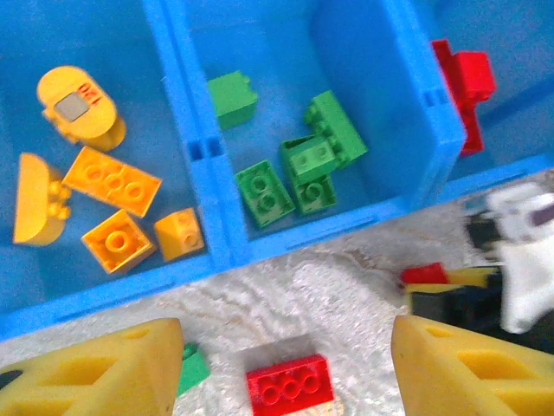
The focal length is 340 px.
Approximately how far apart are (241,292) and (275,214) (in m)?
0.071

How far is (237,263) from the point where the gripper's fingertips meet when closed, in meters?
0.139

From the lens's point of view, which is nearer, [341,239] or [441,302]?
[441,302]

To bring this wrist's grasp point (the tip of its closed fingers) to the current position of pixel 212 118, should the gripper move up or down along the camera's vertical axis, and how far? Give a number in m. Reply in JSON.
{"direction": "up", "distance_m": 0.086}

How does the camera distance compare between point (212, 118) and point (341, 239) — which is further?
point (341, 239)

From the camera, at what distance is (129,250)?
0.243 meters

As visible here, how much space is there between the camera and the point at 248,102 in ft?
0.918

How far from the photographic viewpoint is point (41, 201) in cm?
23.6

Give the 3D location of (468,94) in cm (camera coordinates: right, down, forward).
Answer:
(16.5, -10.1, 29.6)

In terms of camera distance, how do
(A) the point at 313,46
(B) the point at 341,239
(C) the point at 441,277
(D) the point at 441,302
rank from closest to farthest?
(D) the point at 441,302 < (C) the point at 441,277 < (B) the point at 341,239 < (A) the point at 313,46

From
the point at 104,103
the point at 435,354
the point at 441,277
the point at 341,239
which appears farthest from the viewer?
the point at 341,239

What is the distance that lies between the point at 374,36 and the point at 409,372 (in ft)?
0.781

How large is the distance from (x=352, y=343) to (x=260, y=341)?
3.15 inches

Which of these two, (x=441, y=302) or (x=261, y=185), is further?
(x=261, y=185)

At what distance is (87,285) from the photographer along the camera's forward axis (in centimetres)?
25.9

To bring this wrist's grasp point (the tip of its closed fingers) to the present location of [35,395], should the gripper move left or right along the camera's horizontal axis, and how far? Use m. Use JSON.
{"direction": "left", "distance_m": 0.043}

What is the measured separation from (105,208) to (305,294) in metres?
0.181

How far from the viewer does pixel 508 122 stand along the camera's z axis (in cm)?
32.4

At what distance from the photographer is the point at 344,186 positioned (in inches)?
12.38

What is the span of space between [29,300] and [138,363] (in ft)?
0.737

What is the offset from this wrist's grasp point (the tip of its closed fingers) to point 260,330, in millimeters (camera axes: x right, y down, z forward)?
(-18, 66, 188)

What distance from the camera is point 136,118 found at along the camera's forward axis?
0.959 feet

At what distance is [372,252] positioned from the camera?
312mm

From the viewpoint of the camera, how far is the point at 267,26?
32.7cm

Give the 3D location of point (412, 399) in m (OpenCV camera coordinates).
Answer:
(0.031, 0.045, 0.080)

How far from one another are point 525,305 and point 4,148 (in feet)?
1.211

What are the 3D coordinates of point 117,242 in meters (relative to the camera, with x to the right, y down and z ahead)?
(-0.116, 0.024, 0.240)
